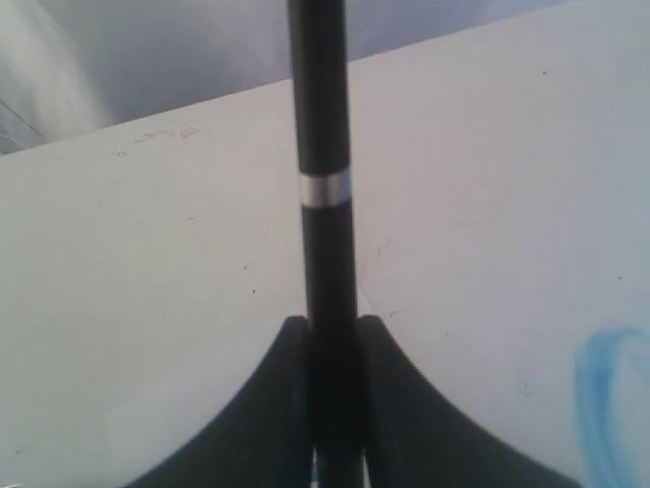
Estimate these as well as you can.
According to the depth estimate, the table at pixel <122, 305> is 41.6cm from the camera.
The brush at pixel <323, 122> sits 8.7cm from the camera.
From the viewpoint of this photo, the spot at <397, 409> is 7.8cm away.
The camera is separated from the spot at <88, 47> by 52.7cm.
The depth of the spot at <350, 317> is 9.9cm.
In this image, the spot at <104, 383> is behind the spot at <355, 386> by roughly 28.6cm.
